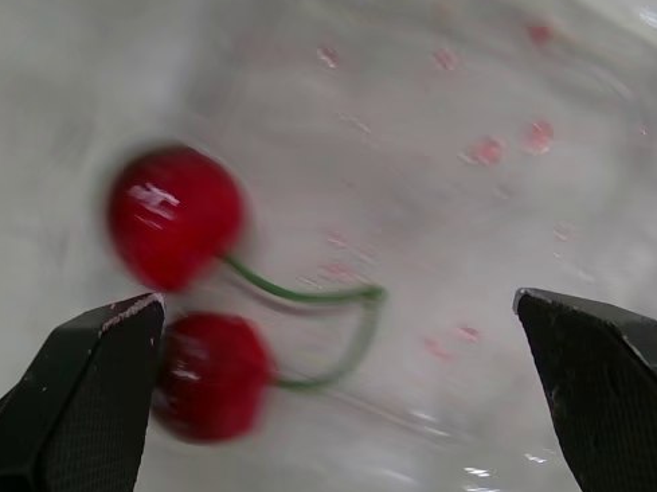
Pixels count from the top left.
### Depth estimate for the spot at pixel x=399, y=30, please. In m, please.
About 0.121 m

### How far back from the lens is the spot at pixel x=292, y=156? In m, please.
About 0.123 m

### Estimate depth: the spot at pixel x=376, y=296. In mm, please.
About 130 mm

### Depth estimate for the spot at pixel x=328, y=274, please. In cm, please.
About 12.8 cm

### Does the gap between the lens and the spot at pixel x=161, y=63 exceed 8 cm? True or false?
True

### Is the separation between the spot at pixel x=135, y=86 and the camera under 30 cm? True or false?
True

